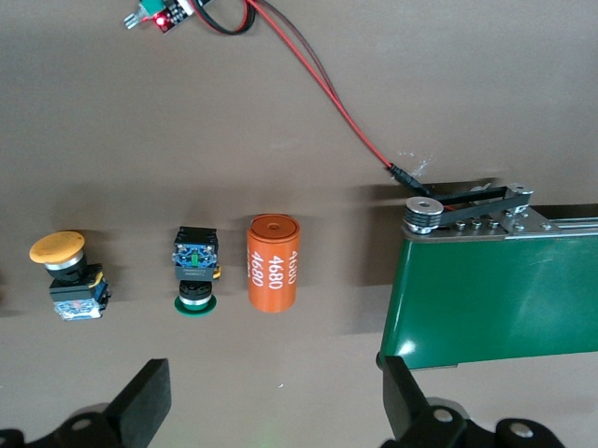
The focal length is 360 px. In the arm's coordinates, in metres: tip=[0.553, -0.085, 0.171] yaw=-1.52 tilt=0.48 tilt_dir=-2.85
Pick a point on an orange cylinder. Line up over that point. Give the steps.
Orange cylinder: pixel (273, 233)
Going straight down, the gripper lands at: (263, 192)
Gap right in the image ≈ 0.005 m
Gap up in the image ≈ -0.021 m
Image right, in the arm's axes = (cos(yaw), sin(yaw)) = (cos(-1.52), sin(-1.52)) = (0.051, -0.999)
Image up, in the arm's axes = (-sin(yaw), cos(yaw)) = (0.999, 0.051)
Move = gap right * image right + gap up * image up = 0.005 * (0.051, -0.999) + (-0.021) * (0.999, 0.051) = (-0.021, -0.006) m
Target = tip + move = (0.553, -0.085) + (-0.021, -0.006) = (0.532, -0.091) m
Length of the move = sqrt((-0.021)^2 + (-0.006)^2) = 0.022 m
Lined up to begin with (within 0.02 m)? 0.022 >= 0.02, so no
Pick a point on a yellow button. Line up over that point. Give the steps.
Yellow button: pixel (57, 247)
Going straight down, the gripper lands at: (263, 192)
Gap right in the image ≈ -0.169 m
Gap up in the image ≈ -0.022 m
Image right, in the arm's axes = (cos(yaw), sin(yaw)) = (cos(-1.52), sin(-1.52)) = (0.051, -0.999)
Image up, in the arm's axes = (-sin(yaw), cos(yaw)) = (0.999, 0.051)
Move = gap right * image right + gap up * image up = -0.169 * (0.051, -0.999) + (-0.022) * (0.999, 0.051) = (-0.031, 0.168) m
Target = tip + move = (0.553, -0.085) + (-0.031, 0.168) = (0.522, 0.083) m
Length of the move = sqrt((-0.031)^2 + 0.168^2) = 0.171 m
Lined up to begin with (within 0.02 m)? 0.171 >= 0.02, so no
